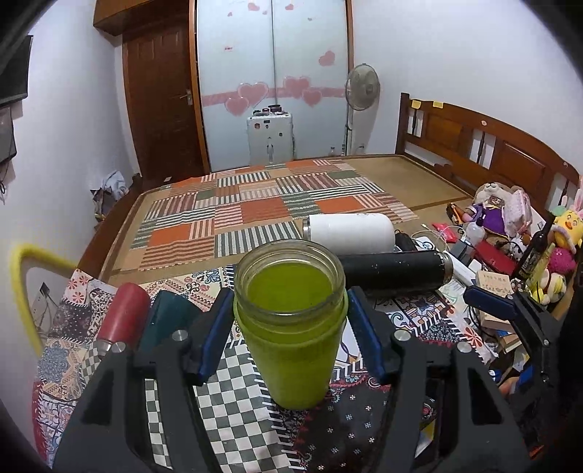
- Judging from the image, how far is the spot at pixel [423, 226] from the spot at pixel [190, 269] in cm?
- Somewhere around 84.8cm.
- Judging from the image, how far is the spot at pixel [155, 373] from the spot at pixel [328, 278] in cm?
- Somewhere around 9.0cm.
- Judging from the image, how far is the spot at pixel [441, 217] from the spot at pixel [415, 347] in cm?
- Somewhere around 98.5cm.
